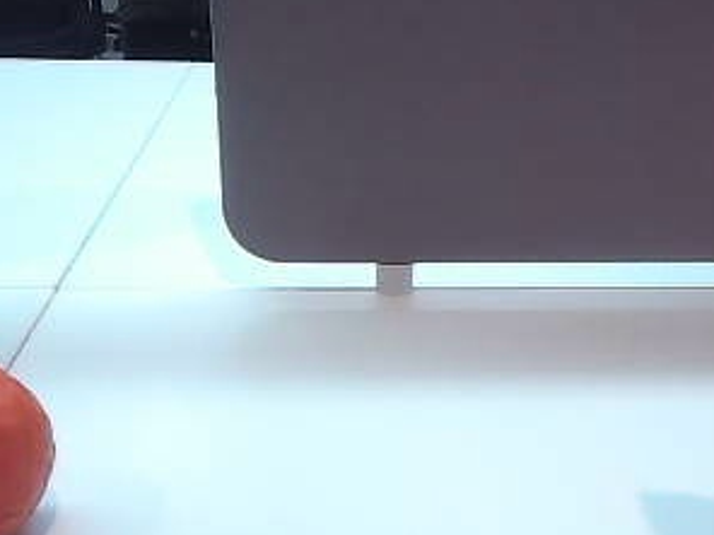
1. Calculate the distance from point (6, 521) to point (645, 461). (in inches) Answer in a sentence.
A string stretched from point (6, 521) to point (645, 461) would measure 10.5 inches.
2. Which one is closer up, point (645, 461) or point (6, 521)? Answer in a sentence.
Between point (645, 461) and point (6, 521), the one more in the foreground is point (6, 521).
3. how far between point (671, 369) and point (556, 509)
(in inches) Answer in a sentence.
As the crow flies, point (671, 369) to point (556, 509) is 6.2 inches.
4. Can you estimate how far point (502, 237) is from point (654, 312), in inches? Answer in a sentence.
Point (654, 312) and point (502, 237) are 4.0 inches apart.
